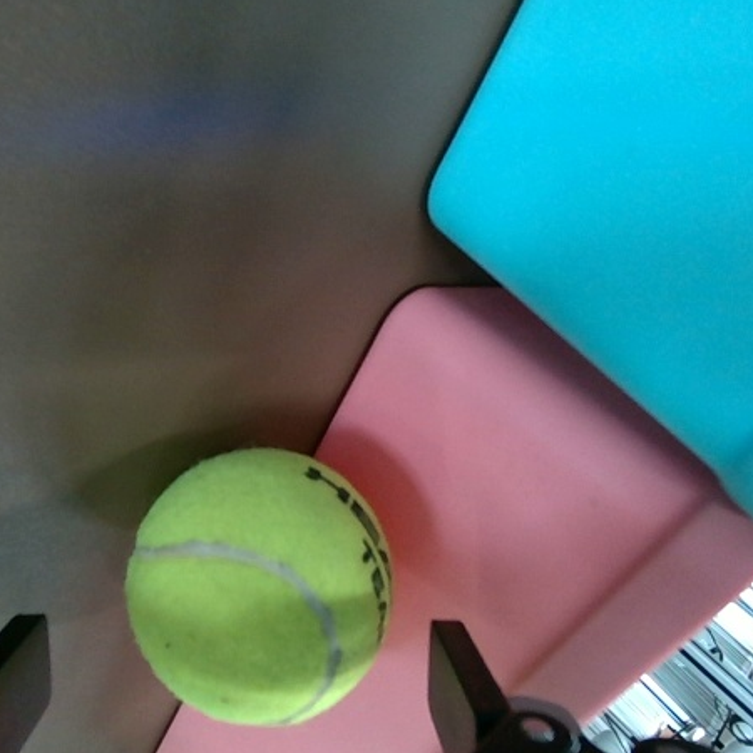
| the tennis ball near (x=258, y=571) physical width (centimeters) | 6.0 |
